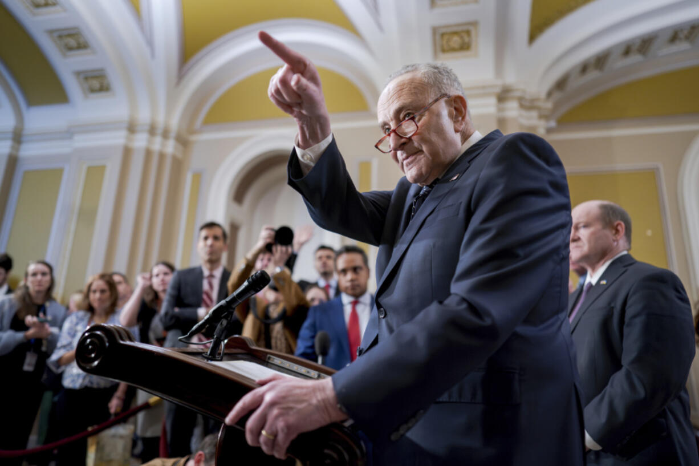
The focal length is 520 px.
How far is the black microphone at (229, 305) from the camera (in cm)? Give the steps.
Edges: (184, 341), (264, 270)
Physical size across the line of sight ~ 22.7 cm
Size in the image = sqrt((264 - 184)**2 + (341 - 270)**2) = 107 px
Distance = focal length * physical size / size in the image = 520 * 22.7 / 107 = 110.3 cm
